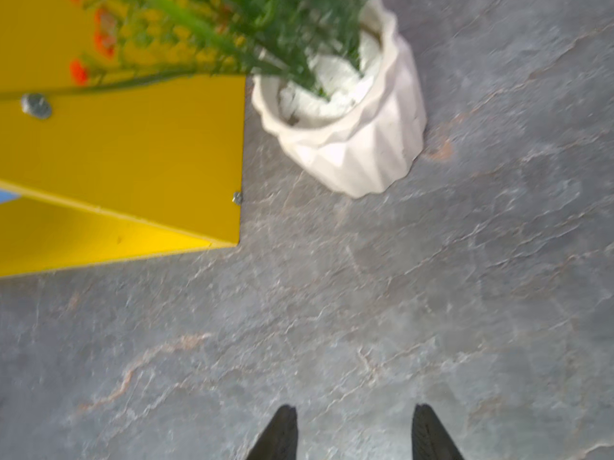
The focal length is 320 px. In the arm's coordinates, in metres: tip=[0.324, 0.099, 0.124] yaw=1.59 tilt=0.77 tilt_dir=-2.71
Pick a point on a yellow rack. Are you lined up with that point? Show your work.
Yellow rack: at (111, 161)
Going straight down, the gripper lands at: (419, 374)
Error right in the image ≈ -0.142 m
Error up in the image ≈ 0.107 m
Image right, in the arm's axes = (cos(yaw), sin(yaw)) = (cos(1.59), sin(1.59)) = (-0.019, 1.000)
Image up, in the arm's axes = (-sin(yaw), cos(yaw)) = (-1.000, -0.019)
Move = error right × image right + error up × image up = -0.142 × (-0.019, 1.000) + 0.107 × (-1.000, -0.019) = (-0.104, -0.144) m
New position = tip + move = (0.324, 0.099) + (-0.104, -0.144) = (0.220, -0.045) m
Length of the move = √((-0.104)² + (-0.144)²) = 0.178 m
Lined up (within 0.02 m)? 0.178 ≥ 0.02, so no
